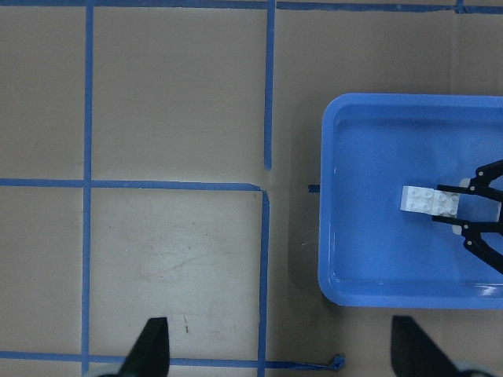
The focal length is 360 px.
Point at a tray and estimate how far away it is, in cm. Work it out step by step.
Pixel: (329, 235)
Opposite edges: (410, 307), (414, 94)
Apparent size = sqrt((414 - 410)^2 + (307 - 94)^2) = 213 px
Actual size ≈ 26.4 cm
Depth = focal length * actual size / apparent size = 360 * 26.4 / 213 = 44.6 cm
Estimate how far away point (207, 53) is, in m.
0.485
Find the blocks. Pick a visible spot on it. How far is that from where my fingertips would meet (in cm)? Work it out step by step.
Where the fingertips would meet: at (281, 320), depth ≈ 16.0 cm
Blocks: at (430, 201), depth ≈ 46.0 cm
Forward = object depth - fingertip depth = 46.0 - 16.0 = 30.0 cm
Right of the fingertips ≈ 21.1 cm
Down from the fingertips ≈ -4.3 cm
Total distance = sqrt(forward^2 + right^2 + down^2) = sqrt(30.0^2 + 21.1^2 + (-4.3)^2) = 36.9 cm
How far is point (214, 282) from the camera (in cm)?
49.2
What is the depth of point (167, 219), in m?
0.491
